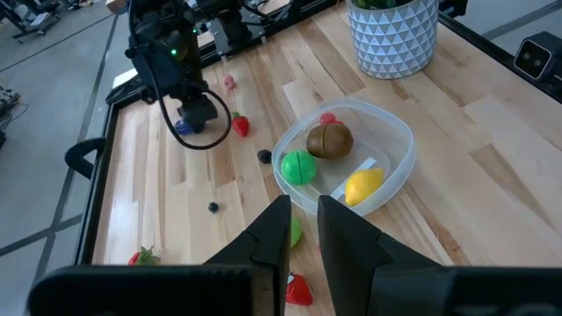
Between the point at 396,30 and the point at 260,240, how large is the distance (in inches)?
16.87

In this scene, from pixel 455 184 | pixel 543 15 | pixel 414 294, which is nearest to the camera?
pixel 414 294

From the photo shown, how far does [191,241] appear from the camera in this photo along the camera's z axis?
16.68 inches

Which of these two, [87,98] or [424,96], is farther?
[87,98]

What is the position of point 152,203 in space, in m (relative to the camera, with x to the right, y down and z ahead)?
(-0.229, 0.074, 0.496)

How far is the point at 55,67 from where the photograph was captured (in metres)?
3.636

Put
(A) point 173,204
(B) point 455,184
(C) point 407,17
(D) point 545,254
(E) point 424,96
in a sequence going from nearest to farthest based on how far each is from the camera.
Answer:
(D) point 545,254 → (B) point 455,184 → (C) point 407,17 → (E) point 424,96 → (A) point 173,204

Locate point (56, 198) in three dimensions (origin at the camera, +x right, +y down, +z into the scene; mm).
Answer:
(-1655, 277, 2054)

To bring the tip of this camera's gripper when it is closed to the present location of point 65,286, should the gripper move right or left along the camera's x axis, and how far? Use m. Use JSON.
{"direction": "left", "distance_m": 0.037}

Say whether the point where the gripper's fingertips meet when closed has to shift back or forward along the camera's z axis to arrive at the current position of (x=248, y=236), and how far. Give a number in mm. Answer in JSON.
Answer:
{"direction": "back", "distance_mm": 39}

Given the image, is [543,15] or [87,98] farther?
[87,98]

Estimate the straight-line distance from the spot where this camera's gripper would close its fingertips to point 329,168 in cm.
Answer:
31.4

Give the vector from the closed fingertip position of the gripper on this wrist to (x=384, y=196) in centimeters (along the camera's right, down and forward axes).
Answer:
(11.2, 2.4, 23.3)

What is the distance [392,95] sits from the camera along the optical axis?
1.506ft

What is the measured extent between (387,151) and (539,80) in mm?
219

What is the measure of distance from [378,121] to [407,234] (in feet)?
0.599

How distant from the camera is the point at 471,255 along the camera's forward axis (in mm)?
297

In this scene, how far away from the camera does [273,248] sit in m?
0.065

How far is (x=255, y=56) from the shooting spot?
66.0cm

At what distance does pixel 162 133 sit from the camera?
60.5cm

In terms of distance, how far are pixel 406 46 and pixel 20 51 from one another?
20.467 ft

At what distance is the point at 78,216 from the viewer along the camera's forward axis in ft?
6.120

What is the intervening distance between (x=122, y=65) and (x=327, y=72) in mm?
3186

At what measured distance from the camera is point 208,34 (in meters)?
0.792

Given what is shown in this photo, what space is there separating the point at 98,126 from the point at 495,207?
2834 mm

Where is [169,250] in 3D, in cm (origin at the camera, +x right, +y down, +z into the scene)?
(-17.1, 13.6, 42.7)

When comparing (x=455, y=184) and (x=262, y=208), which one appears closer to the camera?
(x=455, y=184)
